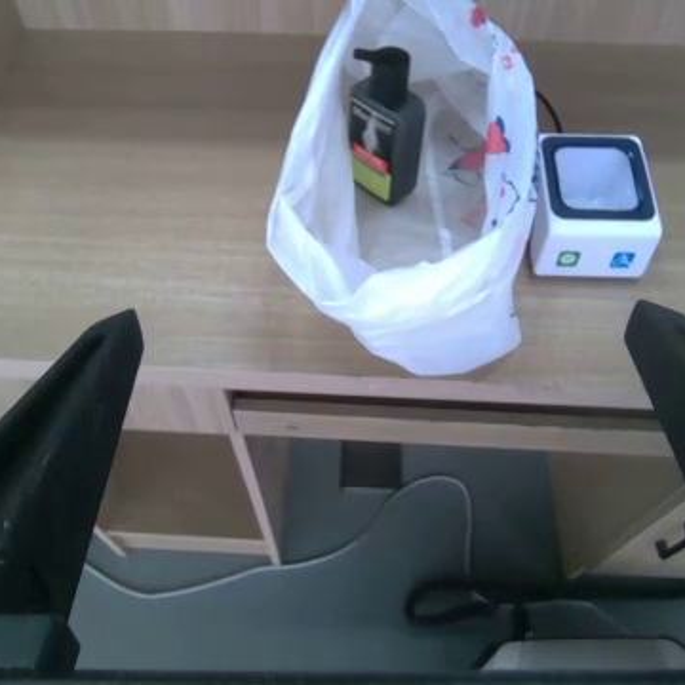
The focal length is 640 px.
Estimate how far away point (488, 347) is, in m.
0.46
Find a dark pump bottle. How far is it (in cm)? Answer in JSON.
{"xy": [385, 105], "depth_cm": 52.2}
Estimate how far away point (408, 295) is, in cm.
41.9
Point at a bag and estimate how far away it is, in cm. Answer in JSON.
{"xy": [364, 273], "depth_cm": 45.1}
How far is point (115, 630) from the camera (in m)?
1.06
